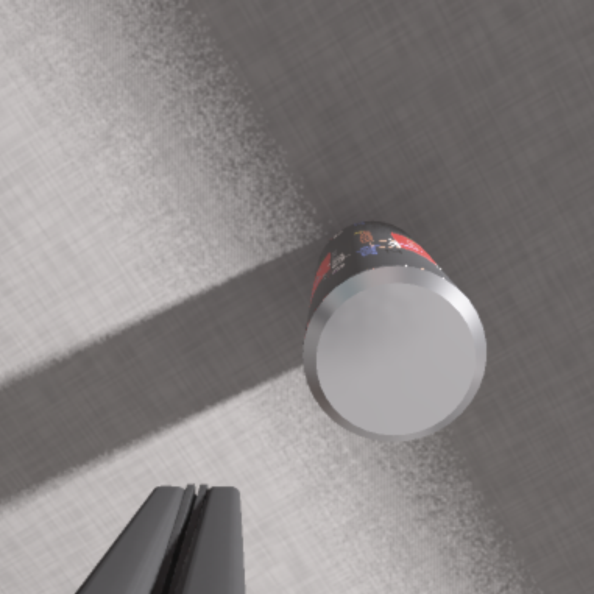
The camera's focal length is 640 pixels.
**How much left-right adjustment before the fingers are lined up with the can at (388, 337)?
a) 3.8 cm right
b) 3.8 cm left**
a

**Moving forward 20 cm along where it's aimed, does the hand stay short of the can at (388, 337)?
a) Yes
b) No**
b

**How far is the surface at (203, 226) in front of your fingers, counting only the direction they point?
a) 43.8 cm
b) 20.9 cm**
b

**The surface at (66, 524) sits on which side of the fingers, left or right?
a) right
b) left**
b

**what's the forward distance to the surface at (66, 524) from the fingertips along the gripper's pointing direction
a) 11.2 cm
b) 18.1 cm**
b

